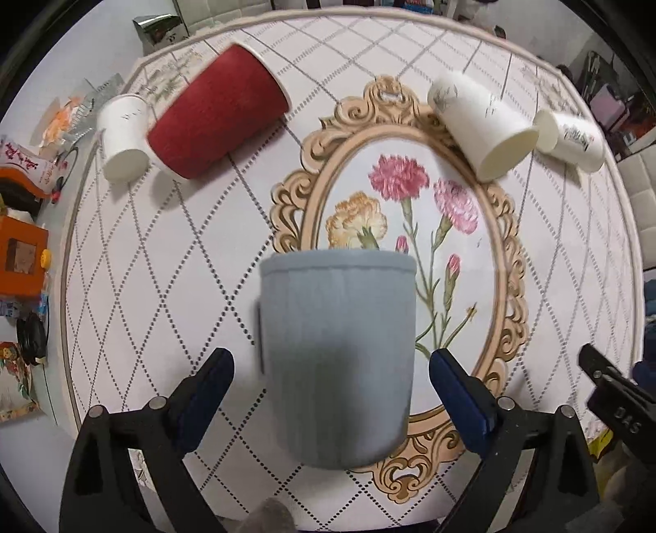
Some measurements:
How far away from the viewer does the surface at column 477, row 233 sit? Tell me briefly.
17.8 centimeters, roughly.

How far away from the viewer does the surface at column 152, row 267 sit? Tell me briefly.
18.5 centimeters, roughly.

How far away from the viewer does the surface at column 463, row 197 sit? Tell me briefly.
18.2 centimeters, roughly.

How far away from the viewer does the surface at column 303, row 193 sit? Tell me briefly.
18.7 centimeters, roughly.

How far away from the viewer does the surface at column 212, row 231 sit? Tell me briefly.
18.6 centimeters, roughly.

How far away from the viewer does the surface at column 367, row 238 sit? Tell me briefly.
18.1 centimeters, roughly.

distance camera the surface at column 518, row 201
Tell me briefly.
Around 18.1 centimeters.

